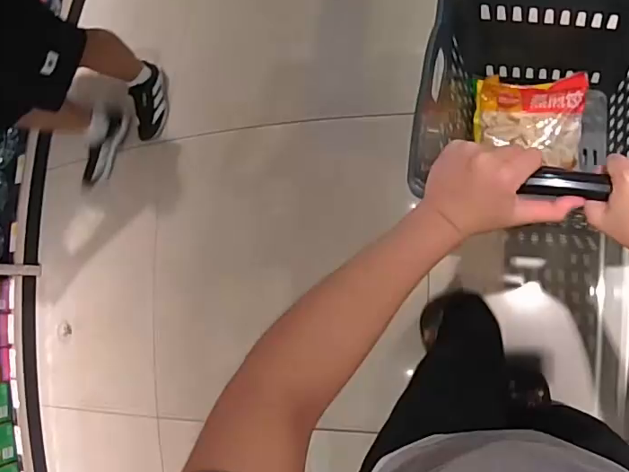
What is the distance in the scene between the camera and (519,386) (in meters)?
1.10

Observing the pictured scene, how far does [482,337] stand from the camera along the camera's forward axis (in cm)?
92.5

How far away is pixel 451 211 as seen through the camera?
17.48 inches

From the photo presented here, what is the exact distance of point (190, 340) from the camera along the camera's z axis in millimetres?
1413

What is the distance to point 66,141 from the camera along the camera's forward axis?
1.56 meters

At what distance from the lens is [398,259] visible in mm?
423

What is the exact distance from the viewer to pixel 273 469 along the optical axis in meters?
0.29

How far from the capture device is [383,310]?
40.7cm

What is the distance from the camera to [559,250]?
1.16m
